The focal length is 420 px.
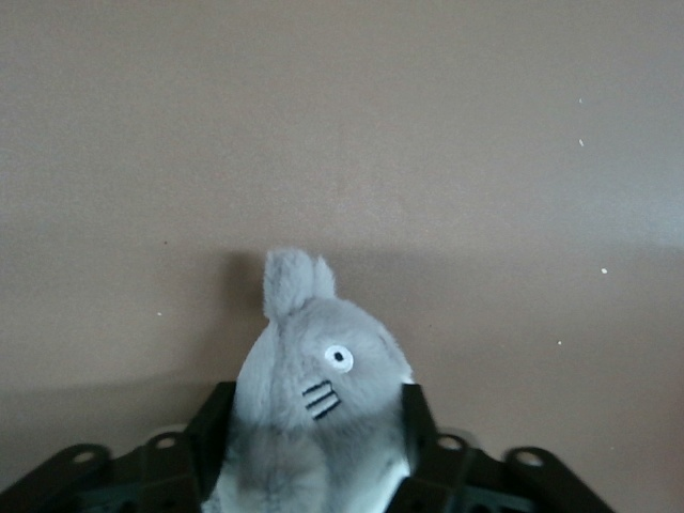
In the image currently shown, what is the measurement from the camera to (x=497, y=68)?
22.3 centimetres

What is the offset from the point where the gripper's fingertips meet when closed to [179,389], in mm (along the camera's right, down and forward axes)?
(-58, -9, 6)

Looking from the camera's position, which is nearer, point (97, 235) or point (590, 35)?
point (97, 235)

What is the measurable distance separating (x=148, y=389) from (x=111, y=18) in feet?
0.464

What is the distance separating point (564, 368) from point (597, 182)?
12.1cm

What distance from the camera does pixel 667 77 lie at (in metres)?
0.282

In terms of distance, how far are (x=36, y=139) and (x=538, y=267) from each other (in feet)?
0.822

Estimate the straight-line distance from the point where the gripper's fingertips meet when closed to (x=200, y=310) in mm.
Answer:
65

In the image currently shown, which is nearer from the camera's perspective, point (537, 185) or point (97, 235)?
point (97, 235)

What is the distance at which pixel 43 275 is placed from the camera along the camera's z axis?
0.148m

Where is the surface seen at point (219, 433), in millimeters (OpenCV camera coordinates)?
(-41, 57, 136)

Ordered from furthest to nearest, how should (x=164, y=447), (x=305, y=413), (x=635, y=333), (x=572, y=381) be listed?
1. (x=635, y=333)
2. (x=572, y=381)
3. (x=305, y=413)
4. (x=164, y=447)

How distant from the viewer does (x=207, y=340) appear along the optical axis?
6.82 inches

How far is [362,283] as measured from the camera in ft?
0.657

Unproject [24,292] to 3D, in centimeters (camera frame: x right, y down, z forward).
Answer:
(-11.5, 1.1, 14.6)

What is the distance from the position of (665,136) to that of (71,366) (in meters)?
0.374

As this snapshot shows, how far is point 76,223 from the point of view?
151 mm

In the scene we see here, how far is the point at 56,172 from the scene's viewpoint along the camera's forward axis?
0.483 feet

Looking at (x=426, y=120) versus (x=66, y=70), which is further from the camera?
(x=426, y=120)

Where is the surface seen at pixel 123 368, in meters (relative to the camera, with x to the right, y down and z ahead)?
(-0.087, 0.042, 0.161)

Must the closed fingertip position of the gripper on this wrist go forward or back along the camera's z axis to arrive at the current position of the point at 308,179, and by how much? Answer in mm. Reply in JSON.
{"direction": "forward", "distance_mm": 21}

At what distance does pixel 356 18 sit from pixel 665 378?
332 millimetres

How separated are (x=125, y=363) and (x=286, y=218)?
87mm

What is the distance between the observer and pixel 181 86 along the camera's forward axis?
16.1cm

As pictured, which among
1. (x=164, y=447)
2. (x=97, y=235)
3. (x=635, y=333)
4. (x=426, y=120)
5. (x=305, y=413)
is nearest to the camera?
(x=164, y=447)

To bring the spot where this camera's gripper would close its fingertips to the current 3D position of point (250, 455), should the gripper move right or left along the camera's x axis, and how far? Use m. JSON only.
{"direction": "left", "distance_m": 0.020}

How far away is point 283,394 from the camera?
135 millimetres
